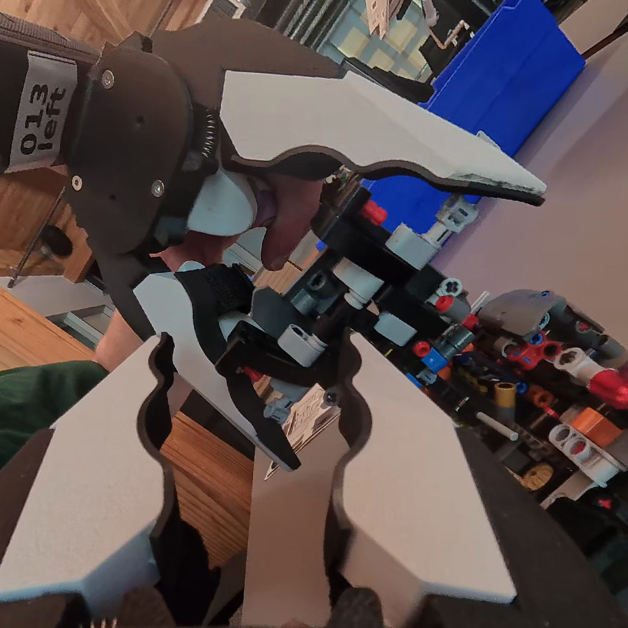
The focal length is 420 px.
Give the range difference of the surface at (x=580, y=223) relative to the surface at (x=420, y=431).
202 mm

Compute the depth of the surface at (x=151, y=44) in camera coordinates.
158 mm

Camera distance of the surface at (x=23, y=345)?
650 mm

If you measured from the camera, how much farther would the surface at (x=49, y=304) be than the surface at (x=25, y=331)?
3446 mm

